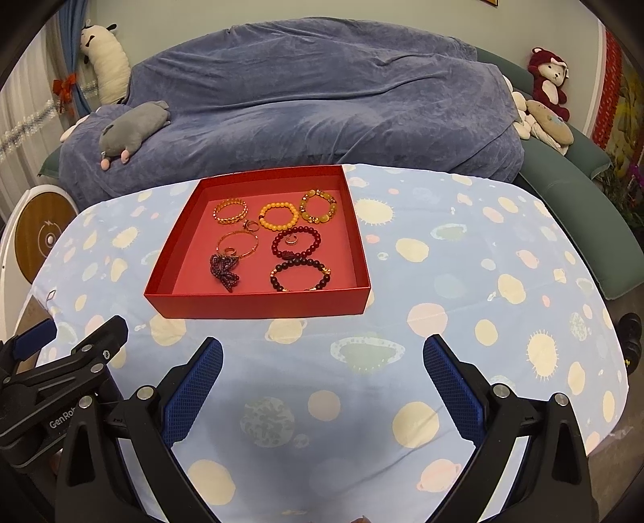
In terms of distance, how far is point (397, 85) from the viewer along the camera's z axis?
0.927 meters

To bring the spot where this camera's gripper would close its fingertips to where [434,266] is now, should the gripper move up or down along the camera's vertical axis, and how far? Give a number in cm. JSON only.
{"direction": "up", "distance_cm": 4.1}

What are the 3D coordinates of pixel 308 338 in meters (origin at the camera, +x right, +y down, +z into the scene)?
(-0.015, 0.070, 0.248)

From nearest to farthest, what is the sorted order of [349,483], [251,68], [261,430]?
[349,483]
[261,430]
[251,68]

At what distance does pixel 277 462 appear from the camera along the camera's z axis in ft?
0.554

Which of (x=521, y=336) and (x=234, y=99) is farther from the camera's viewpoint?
(x=234, y=99)

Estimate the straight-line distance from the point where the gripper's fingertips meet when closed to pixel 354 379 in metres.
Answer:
0.116

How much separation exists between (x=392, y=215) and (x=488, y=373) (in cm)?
26.5

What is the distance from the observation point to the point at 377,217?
14.48 inches

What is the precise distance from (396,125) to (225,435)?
99.5 centimetres

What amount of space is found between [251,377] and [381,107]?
1131 mm

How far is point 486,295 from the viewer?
10.74 inches

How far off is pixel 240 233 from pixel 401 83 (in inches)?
44.99

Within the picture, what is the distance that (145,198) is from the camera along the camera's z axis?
1.440 feet

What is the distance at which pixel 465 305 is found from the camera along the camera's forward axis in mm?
265

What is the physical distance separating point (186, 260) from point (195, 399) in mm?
294

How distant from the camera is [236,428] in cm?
18.8

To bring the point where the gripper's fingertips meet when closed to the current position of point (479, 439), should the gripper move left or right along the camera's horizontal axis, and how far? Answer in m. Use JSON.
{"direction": "right", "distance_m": 0.045}

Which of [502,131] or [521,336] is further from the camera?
[502,131]

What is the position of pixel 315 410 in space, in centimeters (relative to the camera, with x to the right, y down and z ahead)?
(-0.7, 12.8, 20.2)

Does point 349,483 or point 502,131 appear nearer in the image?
point 349,483

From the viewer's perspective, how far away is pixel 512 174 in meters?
0.842

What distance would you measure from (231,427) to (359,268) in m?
0.213

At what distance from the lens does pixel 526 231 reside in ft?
1.163

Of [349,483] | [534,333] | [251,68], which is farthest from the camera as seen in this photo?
[251,68]

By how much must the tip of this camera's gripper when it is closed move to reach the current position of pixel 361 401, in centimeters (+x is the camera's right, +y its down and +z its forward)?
(3.4, 8.4, 7.7)

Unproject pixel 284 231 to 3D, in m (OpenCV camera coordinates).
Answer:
(-0.054, -0.055, 0.340)
